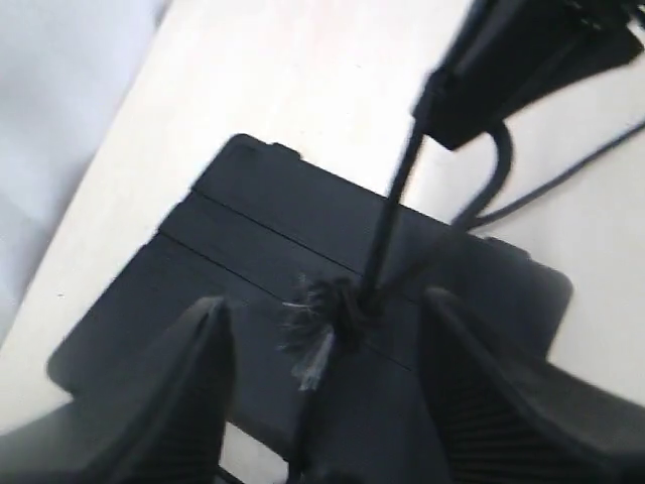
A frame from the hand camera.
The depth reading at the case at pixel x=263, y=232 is 331 millimeters.
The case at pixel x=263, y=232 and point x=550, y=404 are 268 millimeters apart.
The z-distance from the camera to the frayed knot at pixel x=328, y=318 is 301 millimeters.
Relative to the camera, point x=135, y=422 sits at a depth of 71 millimeters.
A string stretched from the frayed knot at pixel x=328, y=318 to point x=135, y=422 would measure 234 millimeters.
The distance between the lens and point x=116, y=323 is 314 millimeters.
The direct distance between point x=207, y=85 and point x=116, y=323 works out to 267 millimeters.
